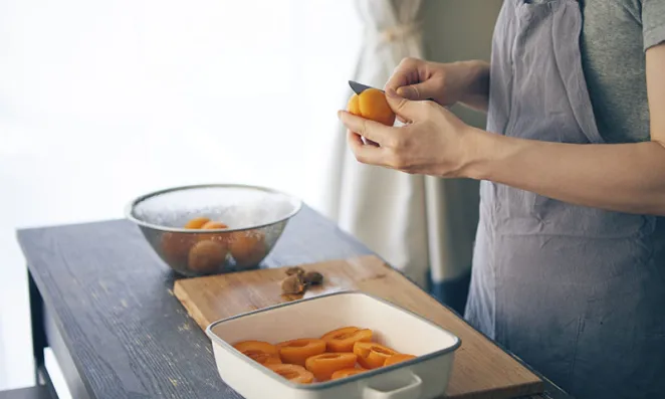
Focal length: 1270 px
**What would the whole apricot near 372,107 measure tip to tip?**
about 5 cm

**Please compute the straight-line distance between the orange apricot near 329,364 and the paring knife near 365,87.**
about 38 cm

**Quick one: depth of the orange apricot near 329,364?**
about 124 cm

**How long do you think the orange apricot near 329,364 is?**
about 5 cm

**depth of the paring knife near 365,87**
about 148 cm

